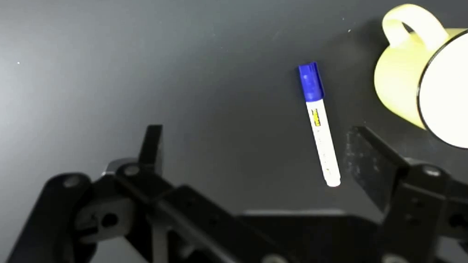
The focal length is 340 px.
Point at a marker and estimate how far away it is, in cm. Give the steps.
Position in the image: (320, 126)
Edges: (306, 64), (334, 186)
Size in pixels = √((334 - 306)² + (186 - 64)²) = 125 px
Real size ≈ 13.2 cm
Depth = focal length × real size / size in pixels = 340 × 13.2 / 125 = 35.9 cm
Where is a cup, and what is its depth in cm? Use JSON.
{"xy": [435, 82], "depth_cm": 25.0}
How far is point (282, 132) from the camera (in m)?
0.356
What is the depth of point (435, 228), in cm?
8.2
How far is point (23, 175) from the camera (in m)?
0.381
